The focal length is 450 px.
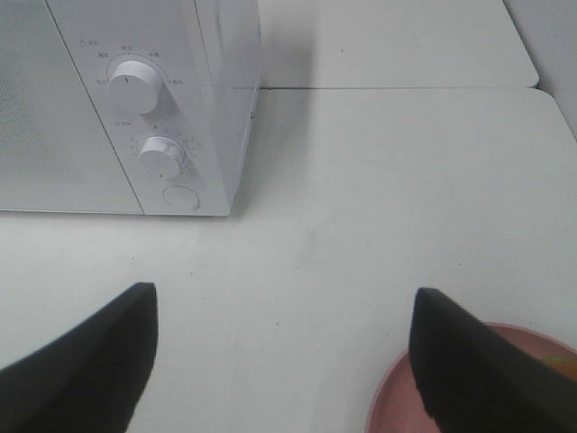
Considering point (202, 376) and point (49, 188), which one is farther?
point (49, 188)

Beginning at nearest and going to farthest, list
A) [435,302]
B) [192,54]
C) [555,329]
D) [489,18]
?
[435,302], [192,54], [555,329], [489,18]

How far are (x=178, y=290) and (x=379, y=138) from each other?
292 millimetres

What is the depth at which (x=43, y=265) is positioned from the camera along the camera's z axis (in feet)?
1.491

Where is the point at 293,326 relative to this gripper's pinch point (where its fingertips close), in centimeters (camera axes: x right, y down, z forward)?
(0.4, 8.0, 27.4)

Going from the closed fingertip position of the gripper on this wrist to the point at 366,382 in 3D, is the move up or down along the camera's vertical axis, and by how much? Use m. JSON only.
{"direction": "down", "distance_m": 0.114}

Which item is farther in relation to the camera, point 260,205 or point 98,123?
point 260,205

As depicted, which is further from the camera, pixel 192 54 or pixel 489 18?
pixel 489 18

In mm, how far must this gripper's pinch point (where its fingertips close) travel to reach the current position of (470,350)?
46

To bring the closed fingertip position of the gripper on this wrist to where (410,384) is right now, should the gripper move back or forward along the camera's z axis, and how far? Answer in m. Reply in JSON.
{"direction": "forward", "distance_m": 0.229}

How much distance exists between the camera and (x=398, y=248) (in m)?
0.441

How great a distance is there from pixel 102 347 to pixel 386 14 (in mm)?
753

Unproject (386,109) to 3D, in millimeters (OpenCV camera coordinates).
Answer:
(125, -115, 580)

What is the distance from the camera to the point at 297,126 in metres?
0.569

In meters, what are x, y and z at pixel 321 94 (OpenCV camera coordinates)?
(0.044, -0.142, 0.610)

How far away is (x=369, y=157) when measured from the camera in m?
0.526

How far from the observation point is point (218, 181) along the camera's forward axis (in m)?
0.425

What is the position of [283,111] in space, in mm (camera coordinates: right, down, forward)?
(-7, -115, 590)

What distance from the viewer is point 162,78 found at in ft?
1.126

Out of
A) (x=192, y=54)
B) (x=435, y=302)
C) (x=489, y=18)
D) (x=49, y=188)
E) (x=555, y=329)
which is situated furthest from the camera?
(x=489, y=18)

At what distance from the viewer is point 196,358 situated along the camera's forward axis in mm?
382

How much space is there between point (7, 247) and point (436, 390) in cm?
49.2

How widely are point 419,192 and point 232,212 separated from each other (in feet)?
0.668

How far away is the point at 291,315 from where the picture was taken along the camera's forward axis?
401mm

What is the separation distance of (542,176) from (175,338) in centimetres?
41.3

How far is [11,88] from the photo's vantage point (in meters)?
0.364

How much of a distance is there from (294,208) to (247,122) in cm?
12.4
